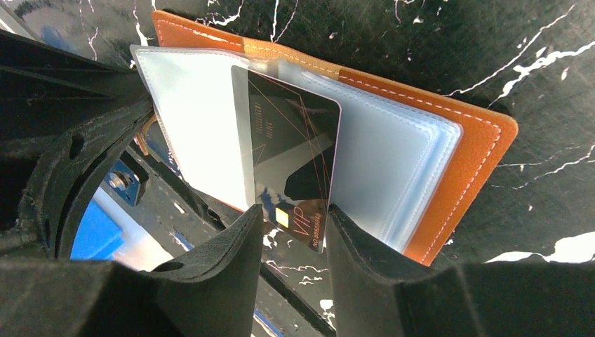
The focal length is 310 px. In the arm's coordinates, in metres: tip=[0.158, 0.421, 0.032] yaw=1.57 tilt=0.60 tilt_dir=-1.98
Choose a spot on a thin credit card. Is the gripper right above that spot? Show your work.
Thin credit card: at (294, 115)
Where the gripper would land: (298, 205)
Gap right in the image ~ 0.000 m
Gap up in the image ~ 0.051 m
Image right, in the arm's axes = (cos(yaw), sin(yaw)) = (cos(1.57), sin(1.57)) = (0.001, 1.000)
Image up, in the arm's axes = (-sin(yaw), cos(yaw)) = (-1.000, 0.001)
Move = gap right * image right + gap up * image up = 0.000 * (0.001, 1.000) + 0.051 * (-1.000, 0.001) = (-0.051, 0.000) m
Goal = tip + move = (0.158, 0.421) + (-0.051, 0.000) = (0.107, 0.421) m
Distance to move = sqrt((-0.051)**2 + 0.000**2) = 0.051 m
Lined up (within 0.02 m)? 0.051 >= 0.02, so no
